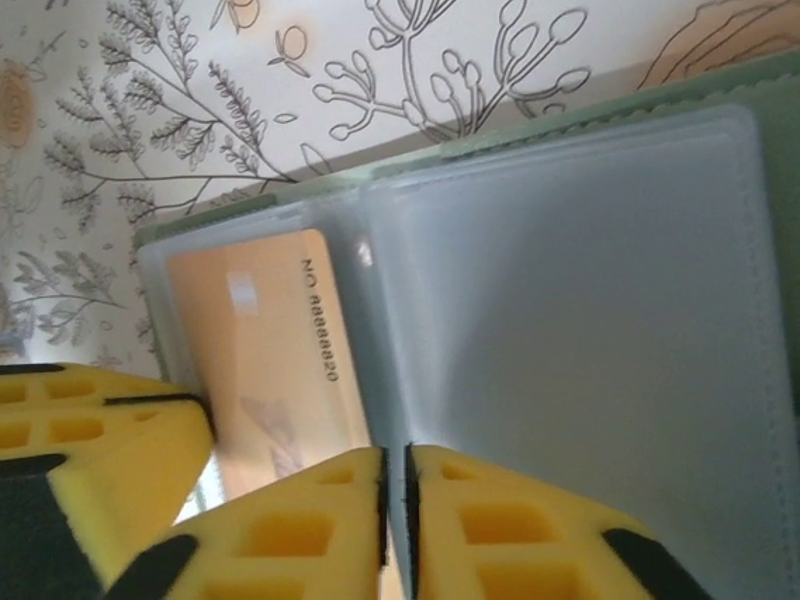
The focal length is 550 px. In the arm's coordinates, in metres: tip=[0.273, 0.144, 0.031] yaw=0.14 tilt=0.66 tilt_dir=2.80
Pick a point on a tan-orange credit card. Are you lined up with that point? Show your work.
Tan-orange credit card: at (260, 312)
Going straight down, the gripper lands at: (441, 436)
Offset right in the image ≈ -0.040 m
Offset up in the image ≈ 0.022 m
Image right, in the arm's axes = (cos(yaw), sin(yaw)) = (cos(0.14), sin(0.14)) = (0.990, 0.140)
Image up, in the arm's axes = (-sin(yaw), cos(yaw)) = (-0.140, 0.990)
Move = offset right × image right + offset up × image up = -0.040 × (0.990, 0.140) + 0.022 × (-0.140, 0.990) = (-0.043, 0.016) m
New position = tip + move = (0.273, 0.144) + (-0.043, 0.016) = (0.230, 0.160) m
Distance to move = √((-0.043)² + 0.016²) = 0.046 m
Lined up (within 0.02 m)? 0.046 ≥ 0.02, so no
